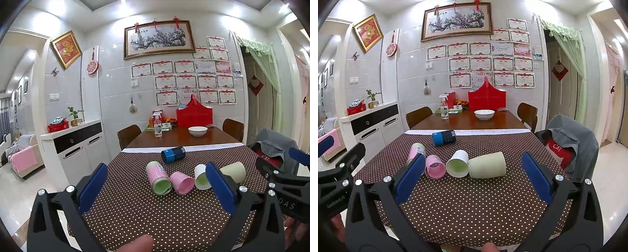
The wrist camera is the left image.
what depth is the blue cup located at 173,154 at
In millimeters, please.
The blue cup located at 173,154 sits about 556 millimeters away.
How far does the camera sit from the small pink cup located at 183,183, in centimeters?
That's 35.2 centimeters.
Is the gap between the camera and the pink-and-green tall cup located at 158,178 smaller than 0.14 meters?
No.
